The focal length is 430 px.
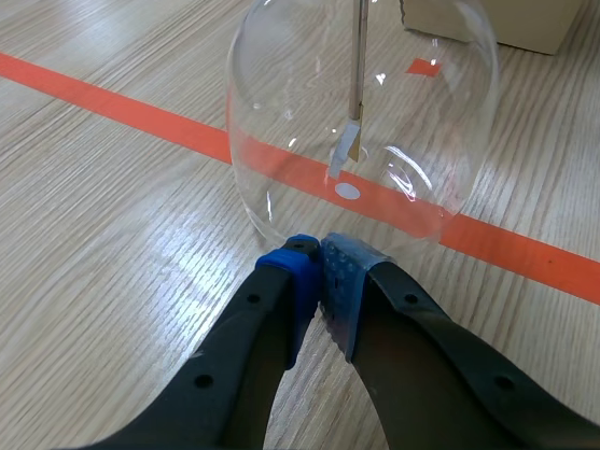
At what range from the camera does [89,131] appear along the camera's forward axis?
233mm

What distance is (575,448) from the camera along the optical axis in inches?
2.61

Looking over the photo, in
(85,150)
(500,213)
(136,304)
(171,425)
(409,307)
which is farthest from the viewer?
(85,150)

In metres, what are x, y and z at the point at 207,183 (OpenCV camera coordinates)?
(-0.045, -0.020, 0.204)

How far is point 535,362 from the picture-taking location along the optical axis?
145mm

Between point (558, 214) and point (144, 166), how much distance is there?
19.5 cm

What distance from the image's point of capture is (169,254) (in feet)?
0.586

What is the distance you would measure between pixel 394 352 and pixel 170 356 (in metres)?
0.084

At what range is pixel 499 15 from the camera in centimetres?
25.9

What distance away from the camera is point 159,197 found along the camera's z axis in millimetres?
200

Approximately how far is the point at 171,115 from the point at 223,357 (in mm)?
184

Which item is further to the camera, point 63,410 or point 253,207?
point 253,207

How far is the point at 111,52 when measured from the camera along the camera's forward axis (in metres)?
0.286

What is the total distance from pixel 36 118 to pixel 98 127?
0.141 feet

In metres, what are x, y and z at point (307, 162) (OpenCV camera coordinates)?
(0.004, -0.031, 0.207)

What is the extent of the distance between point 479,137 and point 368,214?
0.080m

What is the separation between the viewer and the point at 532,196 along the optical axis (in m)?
0.193

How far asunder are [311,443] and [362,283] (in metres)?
0.054

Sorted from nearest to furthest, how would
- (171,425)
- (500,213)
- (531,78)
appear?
1. (171,425)
2. (500,213)
3. (531,78)

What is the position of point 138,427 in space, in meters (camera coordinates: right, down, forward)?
(-0.028, 0.035, 0.070)

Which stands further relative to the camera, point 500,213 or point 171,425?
point 500,213

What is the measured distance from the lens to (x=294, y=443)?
13.2 cm

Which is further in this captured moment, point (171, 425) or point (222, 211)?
point (222, 211)
